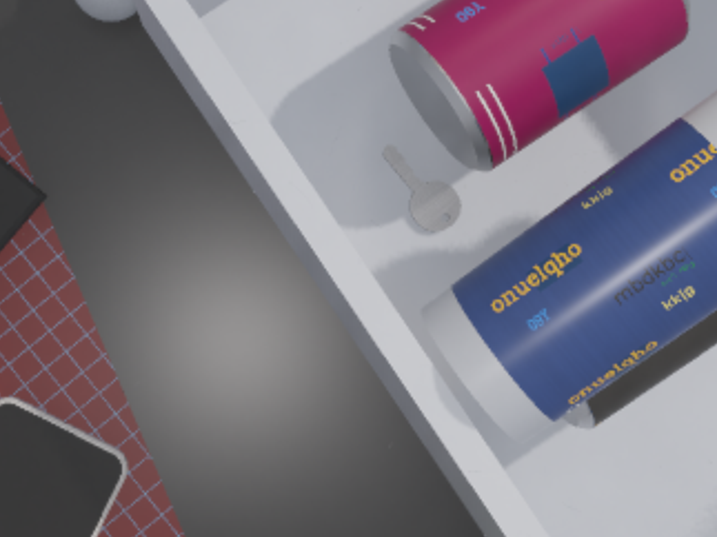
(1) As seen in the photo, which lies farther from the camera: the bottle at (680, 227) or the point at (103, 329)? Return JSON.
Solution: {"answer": "point at (103, 329)"}
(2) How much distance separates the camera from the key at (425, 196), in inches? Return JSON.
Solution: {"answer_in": 22.8}
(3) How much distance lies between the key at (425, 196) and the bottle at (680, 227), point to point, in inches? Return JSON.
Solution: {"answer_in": 6.2}
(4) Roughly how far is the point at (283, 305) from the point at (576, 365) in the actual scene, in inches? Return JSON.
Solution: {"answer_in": 6.6}
